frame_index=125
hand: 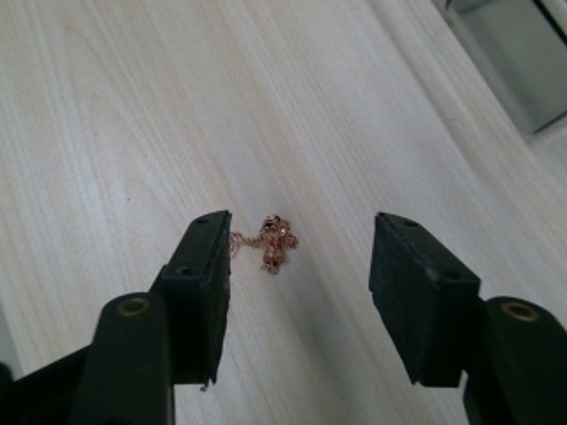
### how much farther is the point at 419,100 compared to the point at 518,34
25 mm

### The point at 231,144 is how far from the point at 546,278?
132 mm

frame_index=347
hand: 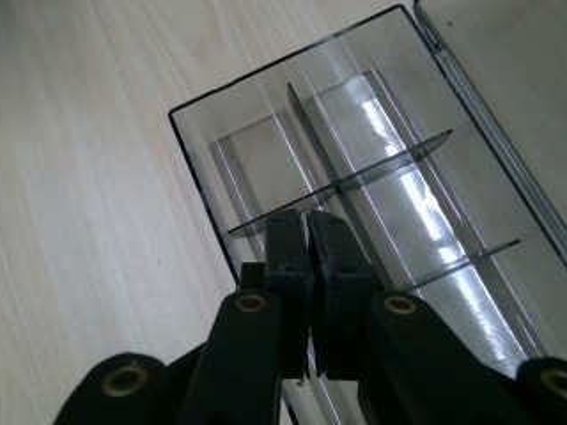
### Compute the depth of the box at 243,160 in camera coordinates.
218 mm

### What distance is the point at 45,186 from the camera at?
228 mm

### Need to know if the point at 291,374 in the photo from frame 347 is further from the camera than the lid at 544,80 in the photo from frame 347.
no

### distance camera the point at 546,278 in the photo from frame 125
147 mm

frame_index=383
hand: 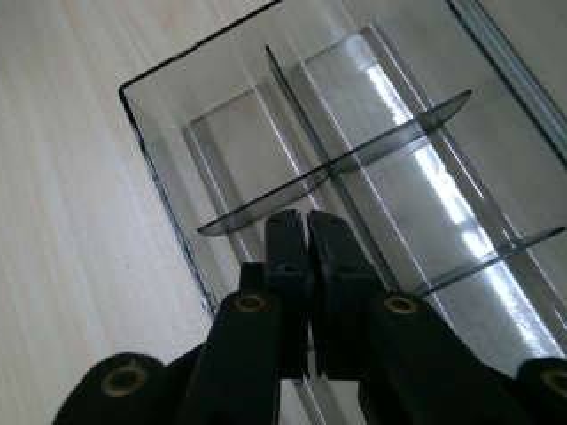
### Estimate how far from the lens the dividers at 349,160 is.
158 mm

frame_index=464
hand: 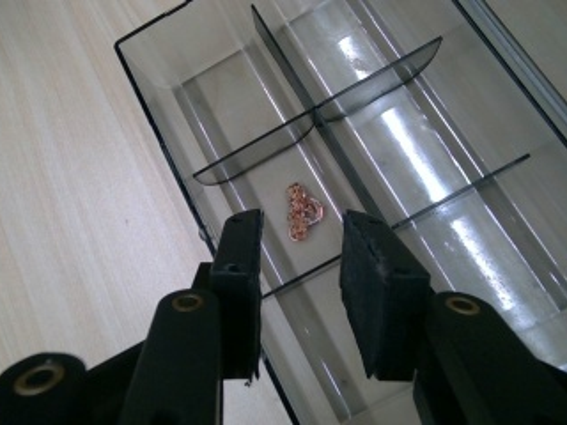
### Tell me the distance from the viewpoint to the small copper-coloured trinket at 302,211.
177 mm

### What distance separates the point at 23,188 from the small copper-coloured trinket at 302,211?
152 mm

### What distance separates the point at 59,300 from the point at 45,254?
26 mm

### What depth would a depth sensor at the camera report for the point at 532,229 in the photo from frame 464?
165 mm

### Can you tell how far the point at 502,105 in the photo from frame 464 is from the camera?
176 mm

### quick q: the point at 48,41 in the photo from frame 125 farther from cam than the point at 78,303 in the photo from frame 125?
yes

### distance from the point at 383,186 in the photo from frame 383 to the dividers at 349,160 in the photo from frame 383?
23 mm

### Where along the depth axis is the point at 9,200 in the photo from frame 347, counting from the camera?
228 mm

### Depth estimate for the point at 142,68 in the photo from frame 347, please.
240 mm

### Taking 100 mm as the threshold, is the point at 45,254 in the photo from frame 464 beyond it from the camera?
yes

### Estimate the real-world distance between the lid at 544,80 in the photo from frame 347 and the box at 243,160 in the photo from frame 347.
168 mm

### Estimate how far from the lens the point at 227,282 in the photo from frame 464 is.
72 mm

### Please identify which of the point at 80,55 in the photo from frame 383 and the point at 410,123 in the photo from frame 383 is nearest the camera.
the point at 410,123 in the photo from frame 383

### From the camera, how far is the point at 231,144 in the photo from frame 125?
161 mm

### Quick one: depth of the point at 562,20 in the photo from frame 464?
180 mm

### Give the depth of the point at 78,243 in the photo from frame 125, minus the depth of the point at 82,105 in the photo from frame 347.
-84 mm

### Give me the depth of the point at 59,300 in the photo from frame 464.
187 mm

